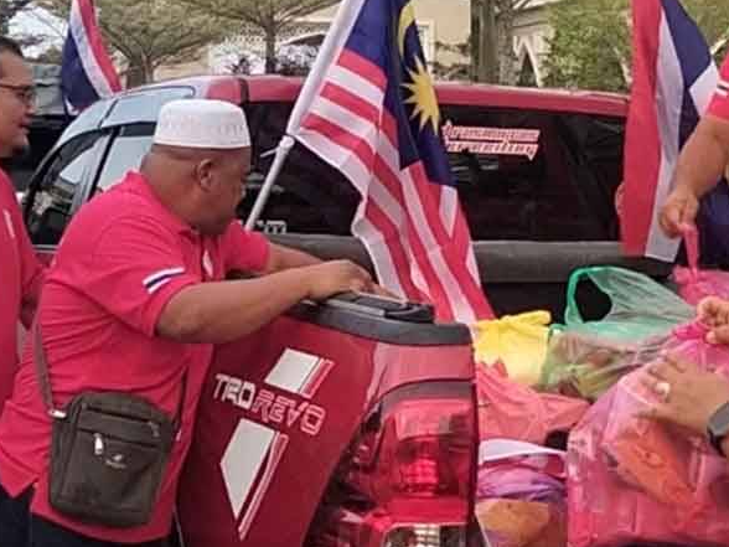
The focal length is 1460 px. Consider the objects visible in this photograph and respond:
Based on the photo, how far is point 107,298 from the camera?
2967mm

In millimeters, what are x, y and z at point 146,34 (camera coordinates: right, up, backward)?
(-3677, 4055, -25024)

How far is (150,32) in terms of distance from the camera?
2491cm

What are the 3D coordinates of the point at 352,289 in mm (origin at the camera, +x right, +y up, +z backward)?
(-23, -31, -2855)

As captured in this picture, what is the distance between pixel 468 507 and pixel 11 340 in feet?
6.03

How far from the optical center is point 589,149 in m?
5.32

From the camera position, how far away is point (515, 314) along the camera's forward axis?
4689mm

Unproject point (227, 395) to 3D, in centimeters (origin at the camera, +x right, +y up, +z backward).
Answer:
(-28, -25, -300)

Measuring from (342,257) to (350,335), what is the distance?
1.98 meters

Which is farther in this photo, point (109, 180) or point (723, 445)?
point (109, 180)

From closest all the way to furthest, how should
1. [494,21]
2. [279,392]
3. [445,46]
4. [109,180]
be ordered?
[279,392], [109,180], [494,21], [445,46]

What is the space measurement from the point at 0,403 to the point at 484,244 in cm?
169

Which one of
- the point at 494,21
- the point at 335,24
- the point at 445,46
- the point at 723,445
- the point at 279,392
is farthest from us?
the point at 445,46

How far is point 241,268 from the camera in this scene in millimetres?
3546

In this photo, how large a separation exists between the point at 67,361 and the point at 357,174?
1.32 metres

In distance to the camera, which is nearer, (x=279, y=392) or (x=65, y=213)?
(x=279, y=392)

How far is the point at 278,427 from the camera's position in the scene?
275 cm

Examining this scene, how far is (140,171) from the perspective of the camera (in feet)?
10.6

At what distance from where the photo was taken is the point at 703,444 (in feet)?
8.83

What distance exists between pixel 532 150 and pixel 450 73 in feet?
58.6

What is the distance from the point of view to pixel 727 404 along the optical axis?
2.24 m

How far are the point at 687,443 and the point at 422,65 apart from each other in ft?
6.68

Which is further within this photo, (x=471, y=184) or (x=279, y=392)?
(x=471, y=184)
